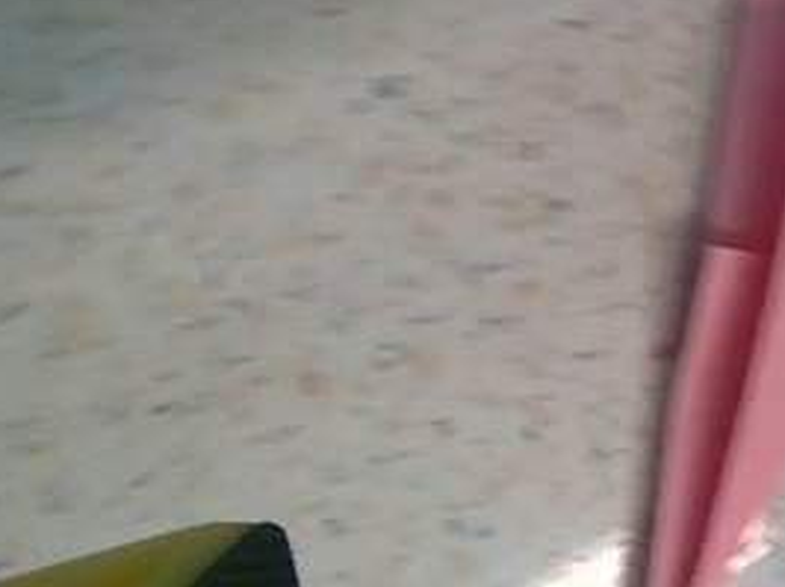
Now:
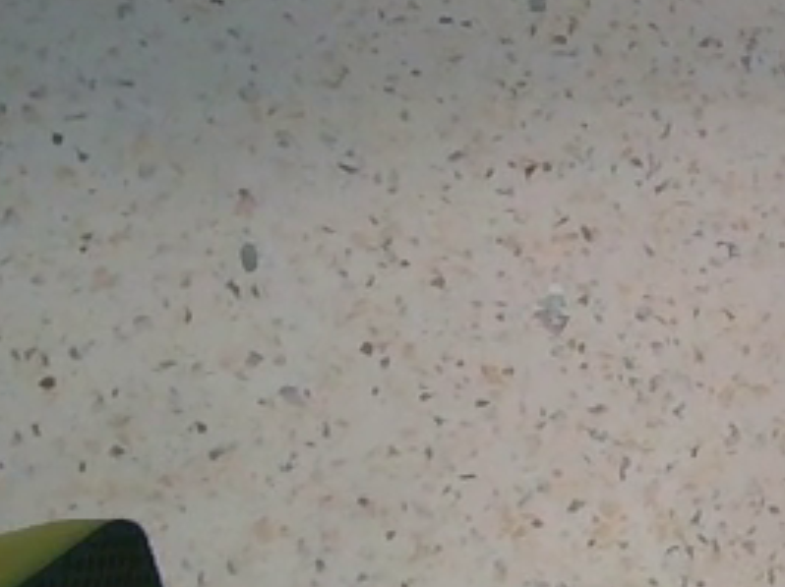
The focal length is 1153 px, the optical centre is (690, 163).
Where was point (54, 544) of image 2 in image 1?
on the gripper
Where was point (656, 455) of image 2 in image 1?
[127, 213]
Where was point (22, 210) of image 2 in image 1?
out of view
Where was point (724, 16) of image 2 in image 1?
out of view
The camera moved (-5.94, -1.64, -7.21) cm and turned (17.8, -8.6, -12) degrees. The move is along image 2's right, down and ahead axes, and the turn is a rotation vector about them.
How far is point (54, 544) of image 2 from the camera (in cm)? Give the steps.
Same point in image 1: it moves with the camera, so can't triangulate
Estimated depth: about 8.3 cm
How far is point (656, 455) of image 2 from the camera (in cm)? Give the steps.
Same point in image 1: (127, 213)
Lens distortion: small
With the camera's turn undone = (127, 213) rotated by (-17.8, 8.6, 12) degrees = (272, 469)
Shift in x = 272 - 656 = -384 px
Pixels from centre = 272 - 690 = -418 px
Depth = (focal length * move right - pixels from centre * move ahead) / shift = (1153 * (-5.94) - (-418) * (-7.21)) / (-384) = (-6848.82 - 3013.78) / (-384) = -9862.6 / (-384) = 25.7 cm
